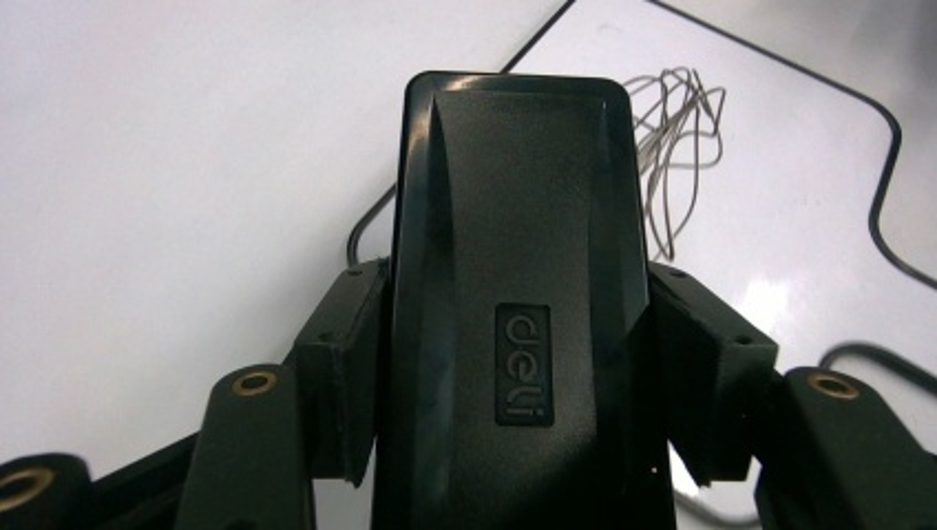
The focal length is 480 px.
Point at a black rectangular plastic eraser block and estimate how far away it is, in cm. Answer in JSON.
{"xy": [522, 444], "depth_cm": 7.4}
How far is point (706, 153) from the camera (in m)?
0.199
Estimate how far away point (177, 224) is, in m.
0.174
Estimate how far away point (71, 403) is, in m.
0.145
